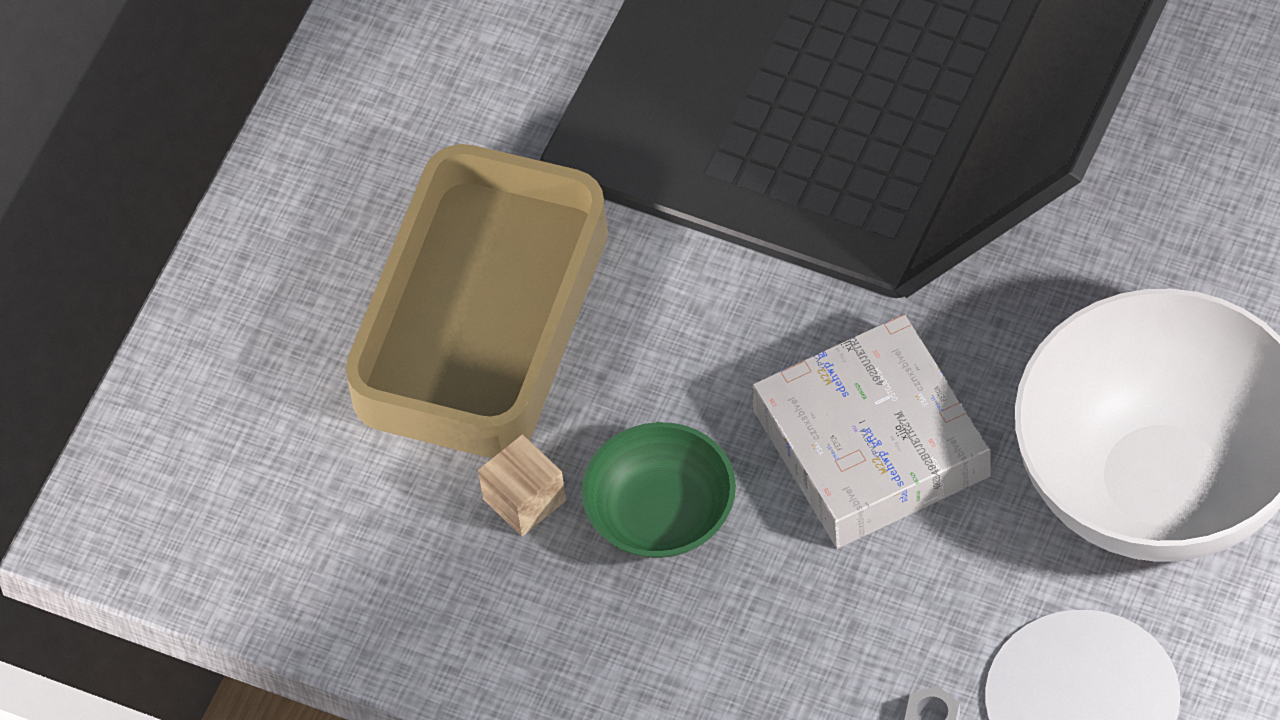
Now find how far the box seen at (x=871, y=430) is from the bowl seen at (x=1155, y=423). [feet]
roughly 0.5ft
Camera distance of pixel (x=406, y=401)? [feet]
Depth: 9.1ft.
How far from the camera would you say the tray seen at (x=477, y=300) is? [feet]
The camera is 9.3ft from the tray seen at (x=477, y=300).
